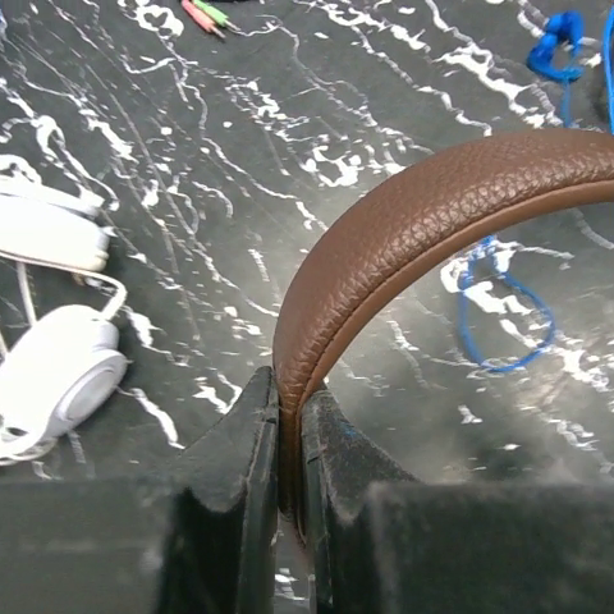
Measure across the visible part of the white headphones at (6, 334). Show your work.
Physical size ≈ 19.0 cm
Opposite edges: (4, 176), (9, 460)
Size in the image = √((9 - 4)² + (460 - 176)²) = 284 px
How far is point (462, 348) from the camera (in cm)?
39.1
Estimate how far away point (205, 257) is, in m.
0.417
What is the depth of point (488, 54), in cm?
41.9
